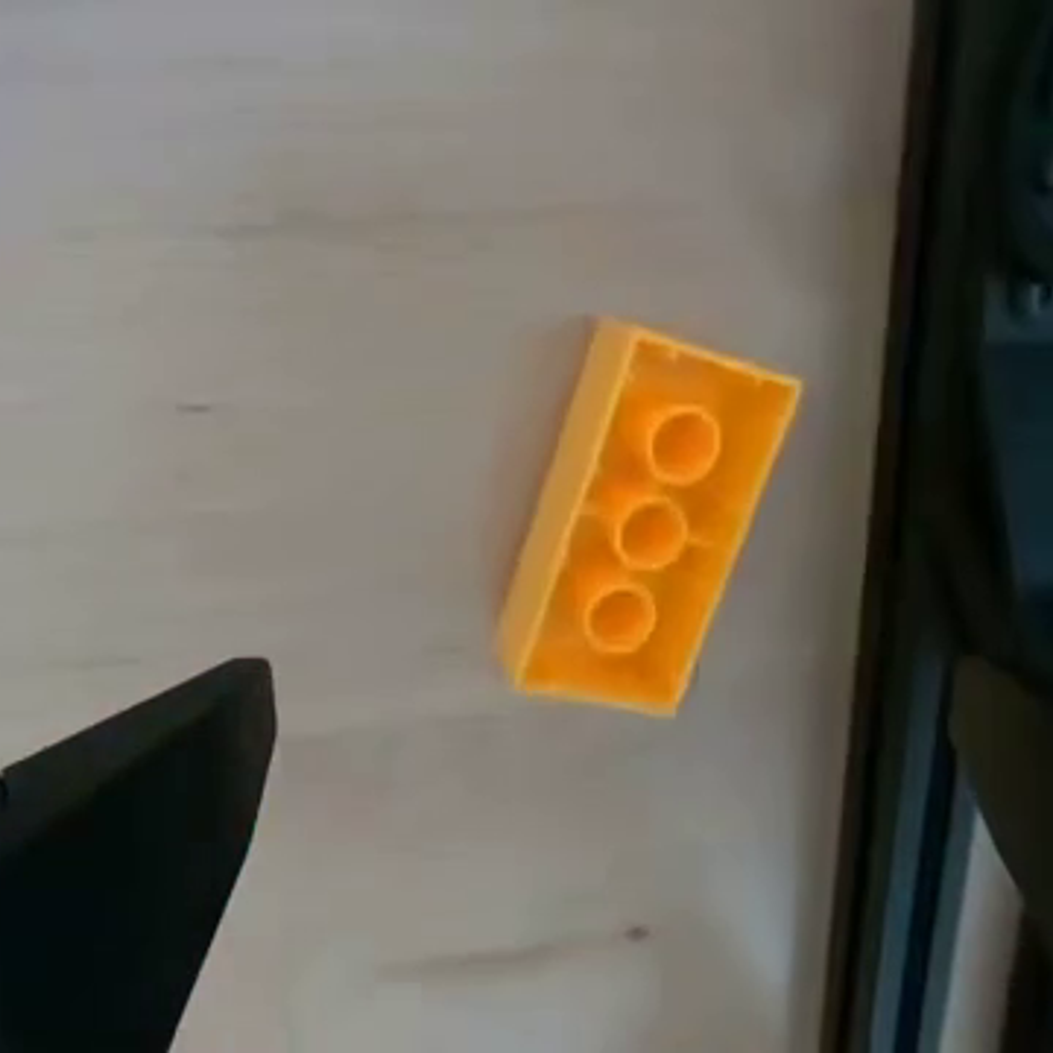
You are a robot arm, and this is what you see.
**I'd like the real length of the block at (680,413), please.**
6.6 cm

**Jaw opening for the block at (680,413)?**
3.6 cm

**Depth reading at the block at (680,413)?**
16.1 cm

